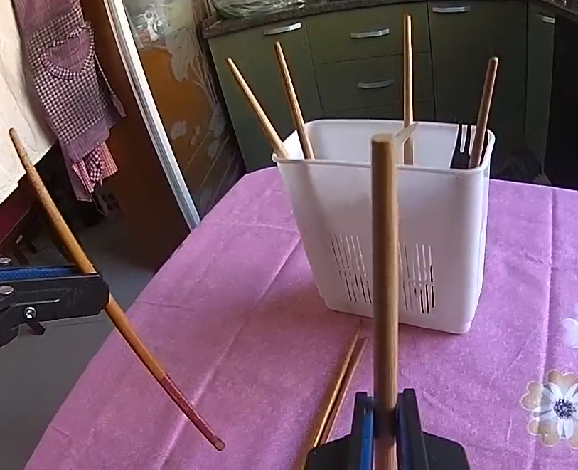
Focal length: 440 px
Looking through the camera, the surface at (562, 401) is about 255 millimeters away.
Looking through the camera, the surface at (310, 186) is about 300 millimeters away.
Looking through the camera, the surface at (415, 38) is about 1559 millimeters away.
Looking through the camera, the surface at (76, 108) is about 1213 millimeters away.
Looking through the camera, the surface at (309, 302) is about 406 millimeters away.
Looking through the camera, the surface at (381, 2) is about 1491 millimeters away.
